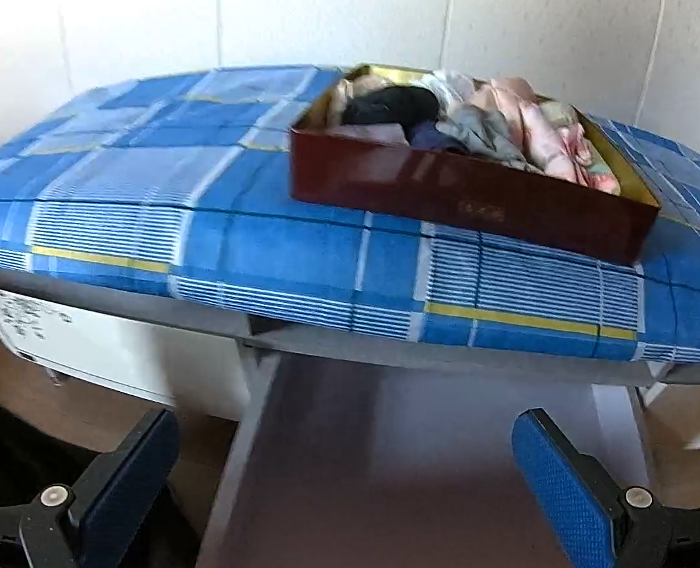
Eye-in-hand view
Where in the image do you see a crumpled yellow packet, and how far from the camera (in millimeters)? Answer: I don't see a crumpled yellow packet.
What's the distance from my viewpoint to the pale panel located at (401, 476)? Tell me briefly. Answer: Roughly 449 mm.
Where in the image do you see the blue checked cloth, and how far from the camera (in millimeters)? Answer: (153, 203), 325 mm
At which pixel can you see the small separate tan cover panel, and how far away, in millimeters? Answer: I don't see the small separate tan cover panel anywhere in the frame.
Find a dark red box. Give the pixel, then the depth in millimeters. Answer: (466, 193), 278 mm
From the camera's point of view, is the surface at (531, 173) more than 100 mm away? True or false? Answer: true
